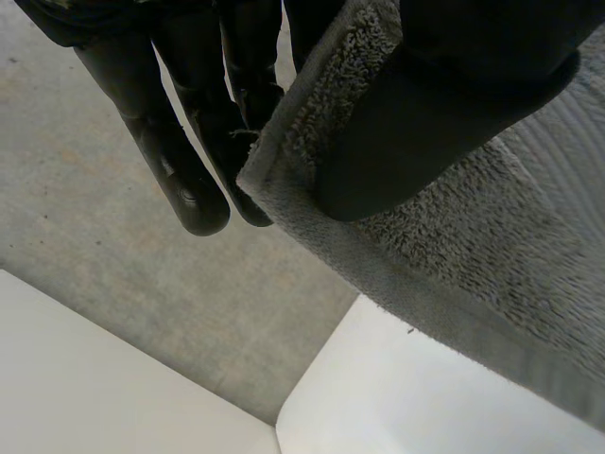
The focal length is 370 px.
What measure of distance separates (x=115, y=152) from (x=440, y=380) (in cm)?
64.3

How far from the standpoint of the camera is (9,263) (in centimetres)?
63.3

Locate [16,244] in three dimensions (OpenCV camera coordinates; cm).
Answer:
(-49.3, 2.5, 63.2)

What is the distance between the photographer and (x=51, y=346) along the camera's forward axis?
21.10 inches

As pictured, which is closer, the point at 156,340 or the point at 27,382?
the point at 27,382

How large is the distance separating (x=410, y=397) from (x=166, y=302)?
17.89 inches

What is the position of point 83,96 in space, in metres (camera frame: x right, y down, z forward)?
(-0.379, -0.230, 0.634)

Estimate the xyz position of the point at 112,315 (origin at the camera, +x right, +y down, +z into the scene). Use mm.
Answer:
(-350, 156, 675)

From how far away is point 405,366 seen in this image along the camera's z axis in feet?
1.874

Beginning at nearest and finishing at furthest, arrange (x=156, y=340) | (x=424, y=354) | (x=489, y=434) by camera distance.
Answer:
(x=489, y=434) → (x=424, y=354) → (x=156, y=340)

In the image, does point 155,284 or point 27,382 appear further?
point 155,284

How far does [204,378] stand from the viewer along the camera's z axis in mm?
719

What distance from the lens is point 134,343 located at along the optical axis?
68.4 centimetres

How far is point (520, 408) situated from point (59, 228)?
74.3 cm

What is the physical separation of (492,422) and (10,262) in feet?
2.535

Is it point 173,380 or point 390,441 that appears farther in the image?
point 173,380

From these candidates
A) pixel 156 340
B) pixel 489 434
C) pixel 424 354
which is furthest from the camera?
pixel 156 340

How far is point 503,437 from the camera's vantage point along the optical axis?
418mm

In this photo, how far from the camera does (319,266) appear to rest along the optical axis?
0.754m

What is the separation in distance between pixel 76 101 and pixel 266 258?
1.419 feet

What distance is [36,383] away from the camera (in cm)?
45.7

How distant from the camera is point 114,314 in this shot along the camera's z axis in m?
0.676

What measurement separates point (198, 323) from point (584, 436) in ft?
1.939
